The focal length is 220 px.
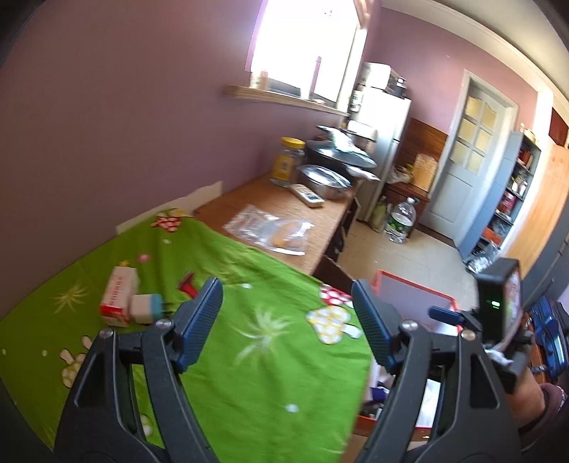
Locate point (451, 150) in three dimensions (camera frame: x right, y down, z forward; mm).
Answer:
(1921, -852, 1930)

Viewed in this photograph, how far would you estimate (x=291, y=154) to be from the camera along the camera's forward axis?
2.150 ft

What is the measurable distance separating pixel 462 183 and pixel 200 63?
9.419 feet

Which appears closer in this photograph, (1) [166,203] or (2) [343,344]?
(2) [343,344]

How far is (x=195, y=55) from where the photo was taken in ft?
0.925

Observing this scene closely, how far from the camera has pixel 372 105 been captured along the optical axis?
1.582 m

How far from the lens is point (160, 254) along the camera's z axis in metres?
0.294

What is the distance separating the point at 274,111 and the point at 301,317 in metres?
0.604

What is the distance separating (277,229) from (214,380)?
1.094ft

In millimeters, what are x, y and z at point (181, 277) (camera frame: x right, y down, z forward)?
(-148, 76, 276)

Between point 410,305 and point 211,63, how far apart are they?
69.8 centimetres

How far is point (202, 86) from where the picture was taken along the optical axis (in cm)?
34.3

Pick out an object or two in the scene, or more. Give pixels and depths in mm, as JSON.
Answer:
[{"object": "green mushroom-print cloth", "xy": [249, 356], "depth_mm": 208}, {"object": "red-and-white carton", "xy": [119, 301], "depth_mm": 183}]

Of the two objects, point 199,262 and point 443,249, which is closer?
point 199,262

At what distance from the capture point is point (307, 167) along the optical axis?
0.785 metres

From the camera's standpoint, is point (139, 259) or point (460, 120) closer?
point (139, 259)

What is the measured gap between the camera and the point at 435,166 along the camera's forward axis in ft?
6.306

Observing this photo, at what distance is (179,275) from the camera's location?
277 millimetres
